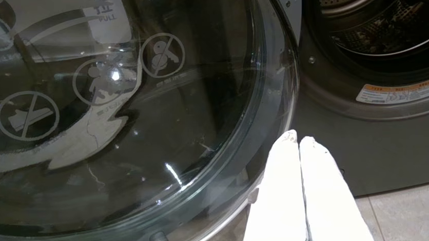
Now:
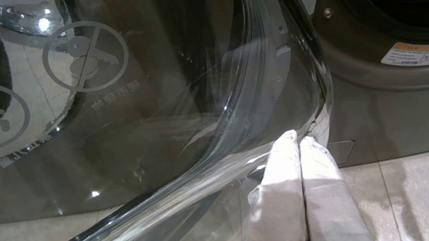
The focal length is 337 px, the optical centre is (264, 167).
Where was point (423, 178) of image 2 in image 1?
[408, 210]
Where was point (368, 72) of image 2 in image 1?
[348, 107]
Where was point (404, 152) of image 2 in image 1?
[390, 186]
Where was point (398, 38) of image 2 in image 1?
[365, 80]
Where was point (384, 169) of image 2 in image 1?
[373, 203]
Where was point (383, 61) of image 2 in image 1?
[358, 99]
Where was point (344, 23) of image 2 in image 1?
[324, 68]
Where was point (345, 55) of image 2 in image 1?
[328, 92]
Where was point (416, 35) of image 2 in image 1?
[379, 79]
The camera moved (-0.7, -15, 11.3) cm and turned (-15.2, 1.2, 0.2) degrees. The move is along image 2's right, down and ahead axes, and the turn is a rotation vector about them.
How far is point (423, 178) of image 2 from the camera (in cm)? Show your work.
In image 1: (408, 210)
Lens distortion: small
Without the rotation = (408, 210) rotated by (15.2, -1.2, -0.2) degrees = (400, 120)
Parallax in y = 120 - 178 = -58 px
Pixels from centre = 120 - 167 = -47 px
Depth = (focal length × move down - pixels from centre × move ahead) / parallax = (337 × (-15) - (-47) × 11.3) / (-58) = (-5055 - (-531.1)) / (-58) = -4523.9 / (-58) = 78.0 cm
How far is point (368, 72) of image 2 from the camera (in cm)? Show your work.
In image 1: (348, 107)
Lens distortion: small
Without the rotation = (348, 107) rotated by (15.2, -1.2, -0.2) degrees = (347, 8)
Parallax in y = 8 - 72 = -64 px
Pixels from centre = 8 - 167 = -159 px
Depth = (focal length × move down - pixels from centre × move ahead) / parallax = (337 × (-15) - (-159) × 11.3) / (-64) = (-5055 - (-1796.7)) / (-64) = -3258.3 / (-64) = 50.9 cm
